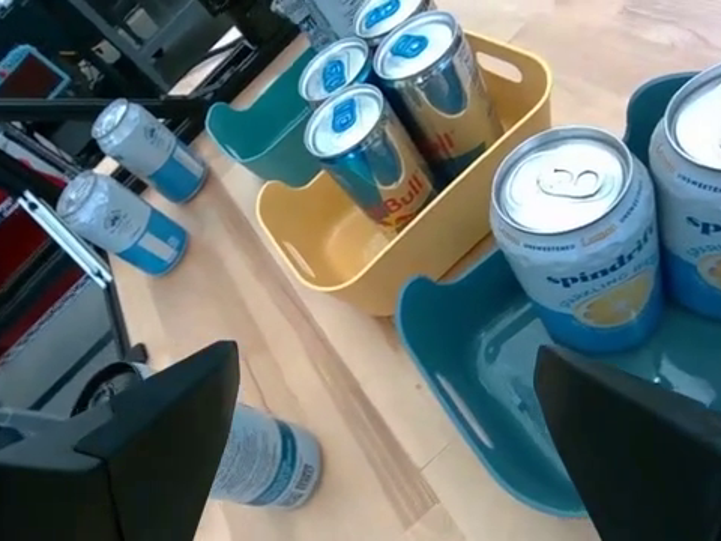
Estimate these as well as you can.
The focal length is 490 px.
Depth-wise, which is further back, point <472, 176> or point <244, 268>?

Point <244, 268>.

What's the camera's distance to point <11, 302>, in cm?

68.1 centimetres.

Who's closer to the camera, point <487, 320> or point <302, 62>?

Point <487, 320>.

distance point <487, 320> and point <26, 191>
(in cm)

58.2 centimetres.

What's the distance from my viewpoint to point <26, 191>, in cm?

58.6 centimetres.

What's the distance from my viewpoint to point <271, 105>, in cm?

52.7 centimetres.

